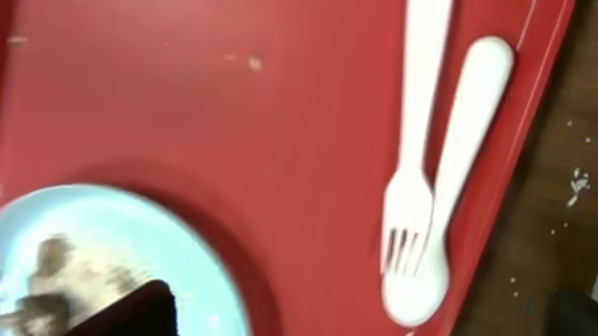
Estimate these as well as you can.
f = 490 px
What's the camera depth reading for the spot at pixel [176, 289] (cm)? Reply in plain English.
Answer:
Roughly 30.3 centimeters.
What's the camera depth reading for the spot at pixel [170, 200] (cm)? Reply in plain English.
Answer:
Roughly 29.8 centimeters.
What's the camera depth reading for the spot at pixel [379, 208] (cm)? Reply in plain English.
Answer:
Roughly 26.4 centimeters.
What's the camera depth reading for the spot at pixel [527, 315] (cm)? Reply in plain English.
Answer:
Roughly 25.5 centimeters.
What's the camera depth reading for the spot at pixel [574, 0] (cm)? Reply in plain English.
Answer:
Roughly 20.2 centimeters.
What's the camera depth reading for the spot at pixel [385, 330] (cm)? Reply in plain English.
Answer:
Roughly 27.8 centimeters.
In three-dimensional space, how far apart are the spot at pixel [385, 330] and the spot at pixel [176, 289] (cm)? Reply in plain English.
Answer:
I'd say 12.3 centimeters.
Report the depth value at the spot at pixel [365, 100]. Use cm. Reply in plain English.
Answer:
Close to 25.3 centimeters.
